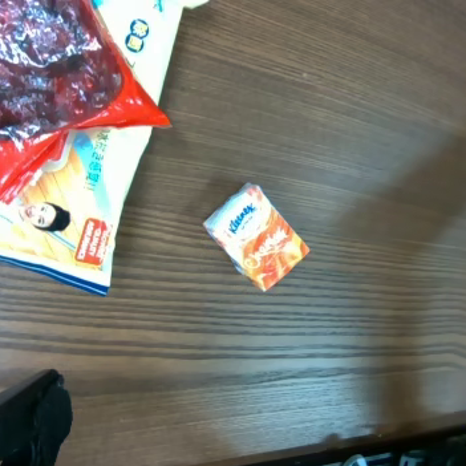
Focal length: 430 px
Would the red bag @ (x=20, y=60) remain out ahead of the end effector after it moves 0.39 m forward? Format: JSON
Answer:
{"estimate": false}
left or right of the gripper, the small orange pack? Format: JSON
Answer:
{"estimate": "left"}
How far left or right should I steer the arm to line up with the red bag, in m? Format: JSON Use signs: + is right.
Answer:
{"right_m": -0.135}
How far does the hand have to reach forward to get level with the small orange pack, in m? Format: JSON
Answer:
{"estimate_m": 0.227}
